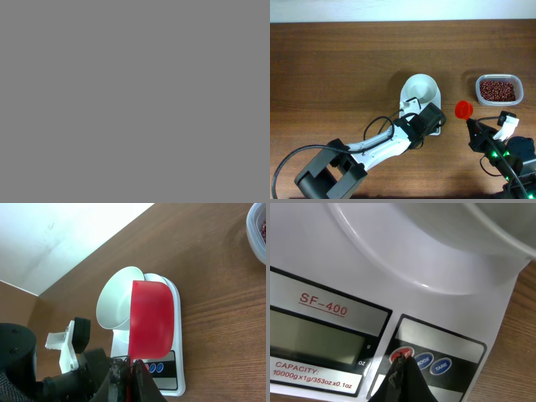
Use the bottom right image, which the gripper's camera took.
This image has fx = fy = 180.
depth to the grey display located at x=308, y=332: 9.3cm.
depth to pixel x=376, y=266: 9.6cm.
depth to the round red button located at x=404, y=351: 11.0cm.
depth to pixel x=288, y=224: 8.3cm.
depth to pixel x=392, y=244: 8.5cm.
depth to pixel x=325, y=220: 8.7cm.
